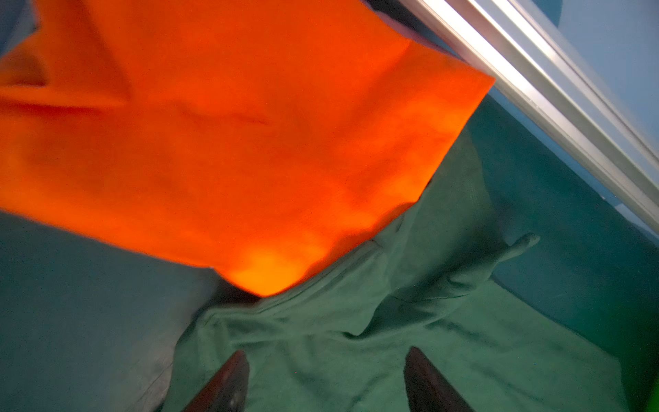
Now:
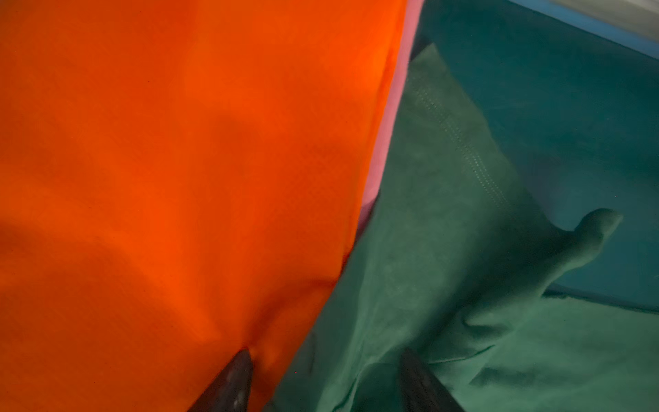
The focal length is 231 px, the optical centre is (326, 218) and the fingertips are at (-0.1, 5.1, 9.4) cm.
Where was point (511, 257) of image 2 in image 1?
[479, 253]
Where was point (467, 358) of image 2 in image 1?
[448, 298]
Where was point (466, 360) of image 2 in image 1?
[447, 299]
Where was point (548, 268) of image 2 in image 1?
[498, 255]
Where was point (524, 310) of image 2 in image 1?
[483, 278]
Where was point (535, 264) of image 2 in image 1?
[492, 253]
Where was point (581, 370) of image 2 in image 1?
[504, 343]
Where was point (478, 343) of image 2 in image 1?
[455, 291]
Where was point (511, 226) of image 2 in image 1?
[482, 233]
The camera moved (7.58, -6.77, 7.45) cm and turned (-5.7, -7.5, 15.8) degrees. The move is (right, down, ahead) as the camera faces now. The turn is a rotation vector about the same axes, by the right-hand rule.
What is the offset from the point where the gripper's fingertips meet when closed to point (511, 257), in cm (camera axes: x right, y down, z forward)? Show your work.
In image 1: (479, 253)
Lens distortion: small
Without the rotation = (479, 253) rotated by (5.7, 7.5, -15.8) degrees = (527, 181)
Shift in y = 181 - 257 = -76 px
Pixels from centre = 181 - 218 = -37 px
Depth = (focal length · move down - pixels from centre · move ahead) / shift = (231 · (-6.77) - (-37) · 7.45) / (-76) = (-1563.87 - (-275.65)) / (-76) = -1288.22 / (-76) = 17.0 cm
Right of the camera ≈ 13.7 cm
Down from the camera ≈ 2.6 cm
From the fingertips = (right, down, depth) - fingertips = (13.7, 2.6, 17.0) - (-0.1, 5.1, 9.4) = (13.8, -2.5, 7.6) cm
Is that point where the fingertips would close? no
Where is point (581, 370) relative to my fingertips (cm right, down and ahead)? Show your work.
In image 1: (504, 343)
Lens distortion: small
Without the rotation = (504, 343) rotated by (5.7, 7.5, -15.8) degrees = (577, 268)
Shift in y = 268 - 370 = -102 px
Pixels from centre = 268 - 218 = 50 px
Depth = (focal length · move down - pixels from centre · move ahead) / shift = (231 · (-6.77) - 50 · 7.45) / (-102) = (-1563.87 - 372.5) / (-102) = -1936.37 / (-102) = 19.0 cm
Right of the camera ≈ 21.1 cm
Down from the camera ≈ 11.7 cm
From the fingertips = (right, down, depth) - fingertips = (21.1, 11.7, 19.0) - (-0.1, 5.1, 9.4) = (21.2, 6.6, 9.6) cm
Is that point where the fingertips would close? no
